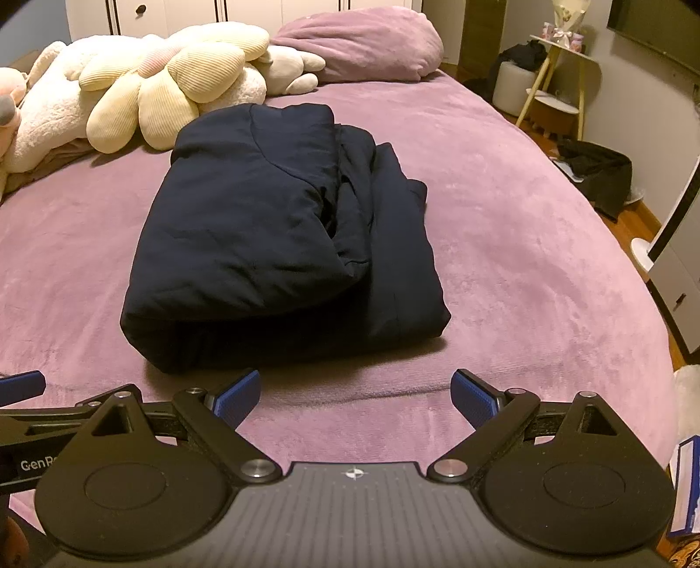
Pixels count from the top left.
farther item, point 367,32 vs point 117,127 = point 367,32
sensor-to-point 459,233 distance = 0.367 metres
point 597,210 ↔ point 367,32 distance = 1.369 metres
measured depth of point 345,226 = 0.230 metres
